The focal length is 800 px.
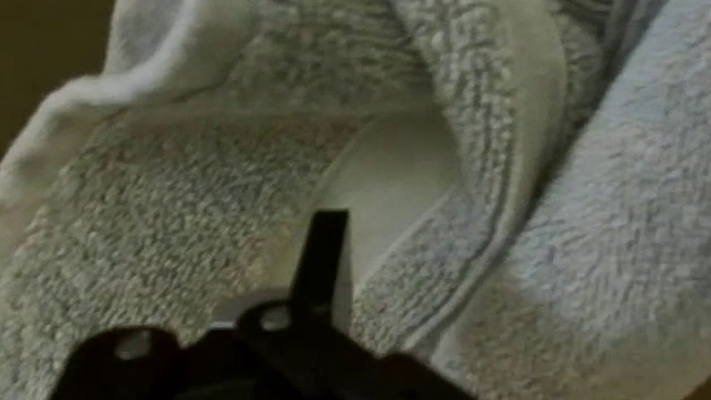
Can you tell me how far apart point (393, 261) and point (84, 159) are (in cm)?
6.9

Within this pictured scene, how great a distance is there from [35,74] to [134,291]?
5.1 cm

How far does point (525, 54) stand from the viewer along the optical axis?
0.509 feet

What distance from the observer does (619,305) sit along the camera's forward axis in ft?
0.535

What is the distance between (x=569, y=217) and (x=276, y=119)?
6.5cm

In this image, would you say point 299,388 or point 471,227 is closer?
point 299,388

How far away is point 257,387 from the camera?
115 millimetres

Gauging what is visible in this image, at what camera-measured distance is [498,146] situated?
15.9 centimetres

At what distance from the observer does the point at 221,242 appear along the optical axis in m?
0.178

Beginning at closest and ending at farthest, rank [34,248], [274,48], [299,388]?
[299,388] → [274,48] → [34,248]

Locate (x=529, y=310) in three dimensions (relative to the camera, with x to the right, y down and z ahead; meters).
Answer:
(0.037, 0.023, 0.170)

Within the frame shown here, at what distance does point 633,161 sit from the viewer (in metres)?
0.156

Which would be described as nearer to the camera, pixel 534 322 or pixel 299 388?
pixel 299 388

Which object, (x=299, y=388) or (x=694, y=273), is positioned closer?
(x=299, y=388)

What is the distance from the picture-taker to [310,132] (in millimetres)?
176

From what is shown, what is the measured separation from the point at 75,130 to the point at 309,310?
0.070m

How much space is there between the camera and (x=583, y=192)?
0.528ft

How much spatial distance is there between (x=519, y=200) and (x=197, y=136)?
0.228 ft

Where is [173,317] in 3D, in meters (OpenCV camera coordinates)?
(-0.039, 0.026, 0.181)

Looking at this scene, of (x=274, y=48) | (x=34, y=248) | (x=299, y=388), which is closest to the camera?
(x=299, y=388)

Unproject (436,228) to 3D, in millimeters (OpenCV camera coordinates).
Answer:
(18, 6, 177)

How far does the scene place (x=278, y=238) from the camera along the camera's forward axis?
182 mm

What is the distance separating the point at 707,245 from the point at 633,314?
2.1 cm
